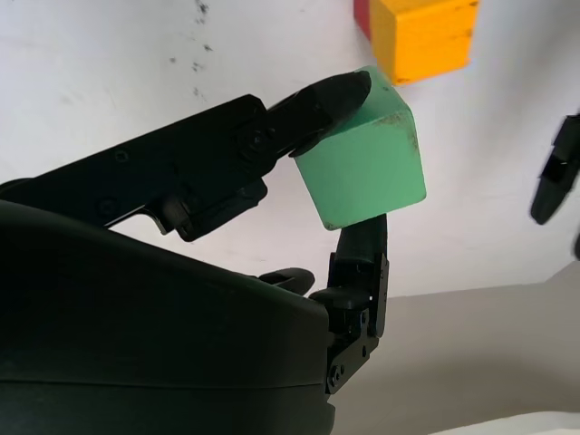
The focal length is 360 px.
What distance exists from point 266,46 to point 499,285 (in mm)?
840

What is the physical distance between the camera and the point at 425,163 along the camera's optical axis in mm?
455

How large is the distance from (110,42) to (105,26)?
0.011 metres

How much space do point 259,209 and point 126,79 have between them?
22.1 cm

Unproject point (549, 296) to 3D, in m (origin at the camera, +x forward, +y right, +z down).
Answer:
(0.949, 0.678, 0.210)

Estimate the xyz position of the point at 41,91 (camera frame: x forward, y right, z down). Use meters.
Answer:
(0.290, -0.211, -0.105)

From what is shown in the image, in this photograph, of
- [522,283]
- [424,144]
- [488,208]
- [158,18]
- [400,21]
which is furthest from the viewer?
[522,283]

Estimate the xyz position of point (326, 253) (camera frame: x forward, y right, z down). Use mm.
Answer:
(588, 48, 57)

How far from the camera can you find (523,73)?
1.209 ft

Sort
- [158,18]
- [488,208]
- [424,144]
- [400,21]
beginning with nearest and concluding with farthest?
[400,21]
[158,18]
[424,144]
[488,208]

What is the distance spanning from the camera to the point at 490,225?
0.620 m

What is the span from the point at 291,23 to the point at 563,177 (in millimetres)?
257

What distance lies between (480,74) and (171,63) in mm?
298

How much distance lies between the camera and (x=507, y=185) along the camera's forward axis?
1.735 feet

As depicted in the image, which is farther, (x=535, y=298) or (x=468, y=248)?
(x=535, y=298)

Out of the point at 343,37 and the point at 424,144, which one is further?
the point at 424,144

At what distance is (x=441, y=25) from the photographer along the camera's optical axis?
0.206 m

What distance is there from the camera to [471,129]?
1.376 feet

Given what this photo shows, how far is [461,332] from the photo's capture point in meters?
0.935

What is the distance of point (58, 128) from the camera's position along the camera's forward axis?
12.54 inches

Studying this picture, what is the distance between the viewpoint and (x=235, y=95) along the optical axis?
325mm

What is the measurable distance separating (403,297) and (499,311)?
322mm

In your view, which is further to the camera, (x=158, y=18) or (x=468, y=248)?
(x=468, y=248)
